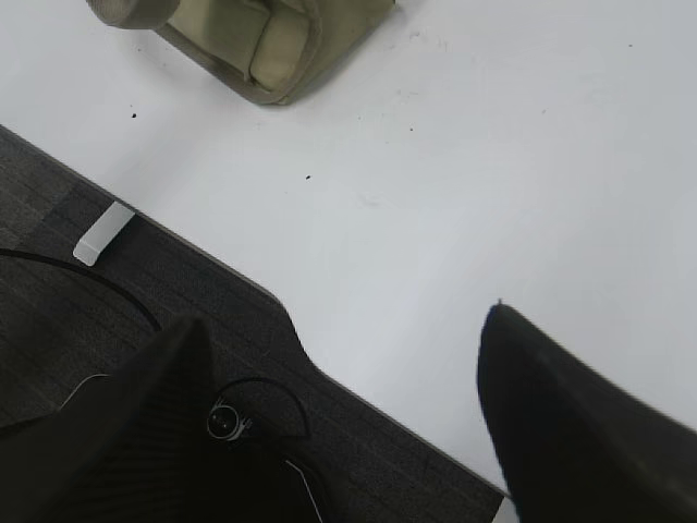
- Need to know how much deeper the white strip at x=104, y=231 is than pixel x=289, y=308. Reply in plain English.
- Something like 83.8 cm.
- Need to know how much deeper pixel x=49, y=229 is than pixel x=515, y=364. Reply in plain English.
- Something like 110.9 cm.
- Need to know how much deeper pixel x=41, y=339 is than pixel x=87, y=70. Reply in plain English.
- Something like 70.5 cm.
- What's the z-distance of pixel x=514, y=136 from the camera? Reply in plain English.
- The depth is 38.2 cm.
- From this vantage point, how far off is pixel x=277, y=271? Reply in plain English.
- Somewhere near 34.3 cm.
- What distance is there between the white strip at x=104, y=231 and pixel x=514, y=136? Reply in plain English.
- approx 102.6 cm
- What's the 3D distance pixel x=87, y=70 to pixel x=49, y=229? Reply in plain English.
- The distance is about 92.8 cm.
